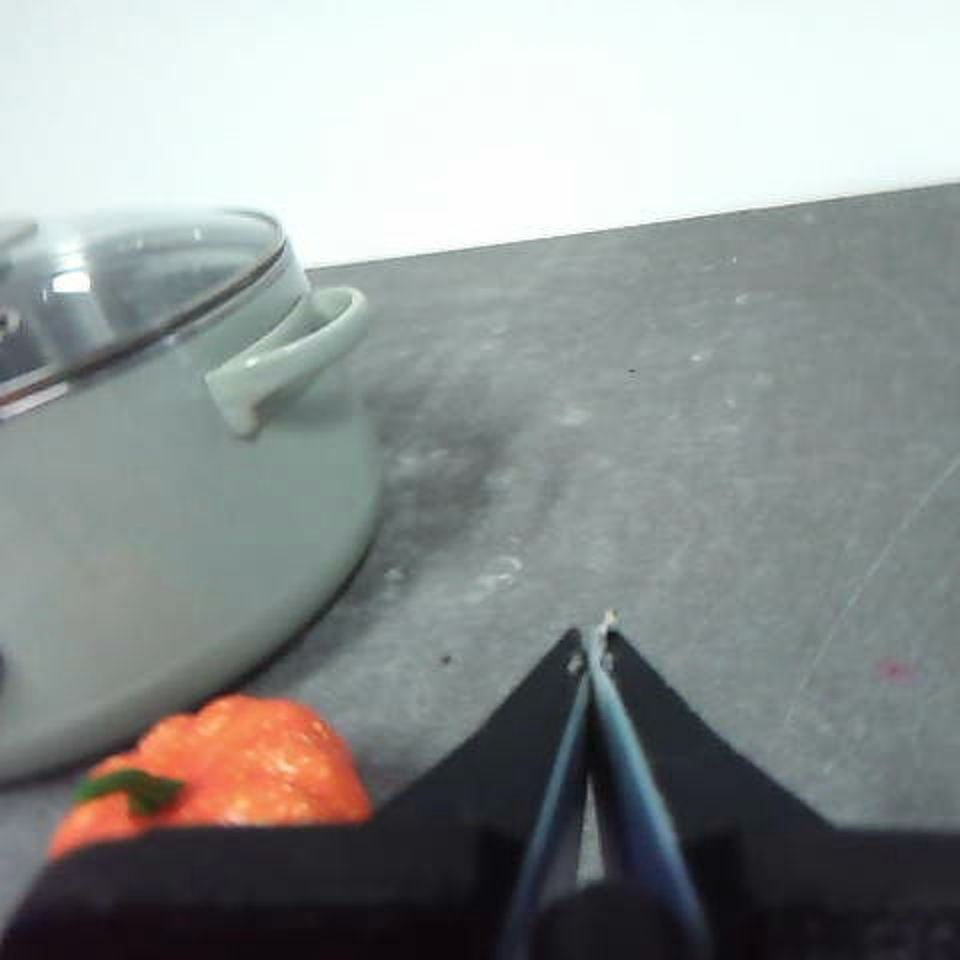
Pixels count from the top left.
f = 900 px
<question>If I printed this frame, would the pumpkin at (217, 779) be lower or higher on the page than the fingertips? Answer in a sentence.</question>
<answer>In the frame, the pumpkin at (217, 779) appears lower than the fingertips.</answer>
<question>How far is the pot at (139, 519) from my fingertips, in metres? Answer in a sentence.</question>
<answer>Distance is 0.209 m.</answer>
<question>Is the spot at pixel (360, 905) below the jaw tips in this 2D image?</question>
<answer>Yes.</answer>
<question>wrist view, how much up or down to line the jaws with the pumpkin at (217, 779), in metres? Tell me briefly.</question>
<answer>Target offset 0.085 m down.</answer>
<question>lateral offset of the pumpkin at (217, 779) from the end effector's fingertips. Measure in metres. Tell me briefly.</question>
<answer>Just about 0.097 m to the left.</answer>
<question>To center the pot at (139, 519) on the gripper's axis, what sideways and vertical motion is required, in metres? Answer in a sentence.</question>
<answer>Shift 0.143 m to the left and 0.044 m down.</answer>
